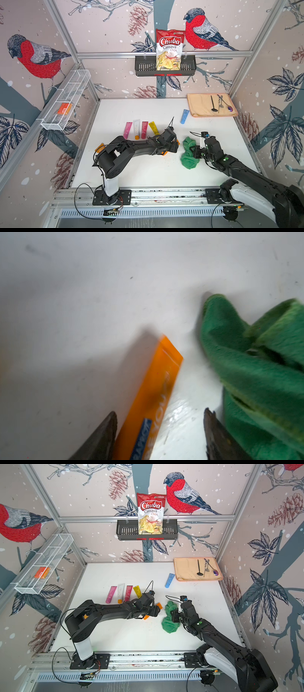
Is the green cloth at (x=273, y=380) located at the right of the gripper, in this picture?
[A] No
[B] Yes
[B]
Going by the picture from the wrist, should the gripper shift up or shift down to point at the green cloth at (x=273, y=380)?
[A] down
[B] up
[B]
